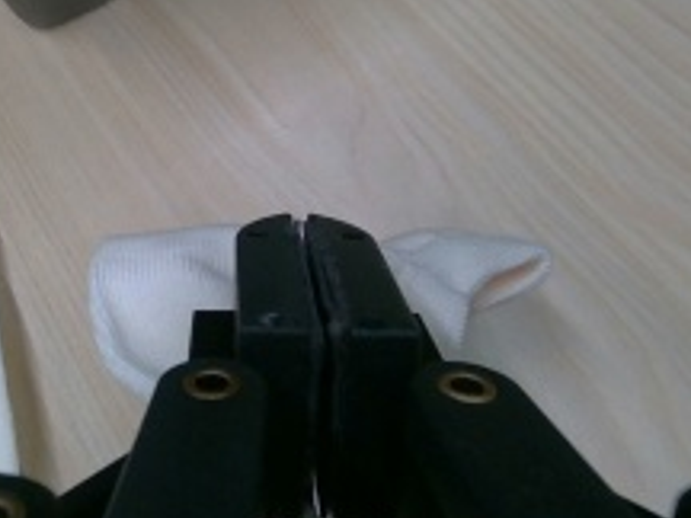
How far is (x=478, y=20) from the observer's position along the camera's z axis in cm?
22.8

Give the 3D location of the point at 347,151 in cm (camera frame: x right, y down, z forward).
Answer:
(0.0, -3.1, 20.3)

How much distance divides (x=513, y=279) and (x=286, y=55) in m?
0.104

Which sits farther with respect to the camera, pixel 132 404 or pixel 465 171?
pixel 465 171

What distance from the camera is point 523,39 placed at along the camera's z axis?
0.226m

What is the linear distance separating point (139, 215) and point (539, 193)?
0.111 meters

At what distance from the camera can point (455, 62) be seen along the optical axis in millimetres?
220

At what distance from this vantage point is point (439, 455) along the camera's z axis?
0.213 feet

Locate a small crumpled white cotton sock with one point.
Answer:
(161, 282)

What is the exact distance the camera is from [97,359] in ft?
0.554

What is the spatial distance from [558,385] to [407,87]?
9.4cm

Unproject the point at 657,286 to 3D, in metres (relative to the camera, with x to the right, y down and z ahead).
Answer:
(0.079, 0.007, 0.196)

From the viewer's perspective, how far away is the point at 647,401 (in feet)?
0.600

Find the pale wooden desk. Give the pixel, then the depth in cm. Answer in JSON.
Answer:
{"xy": [673, 75], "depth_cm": 22.6}

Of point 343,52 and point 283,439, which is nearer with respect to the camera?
point 283,439

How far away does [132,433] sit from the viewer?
0.535 feet

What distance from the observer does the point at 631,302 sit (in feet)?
0.634

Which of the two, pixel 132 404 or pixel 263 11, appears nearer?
pixel 132 404

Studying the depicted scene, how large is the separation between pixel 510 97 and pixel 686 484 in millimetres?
111
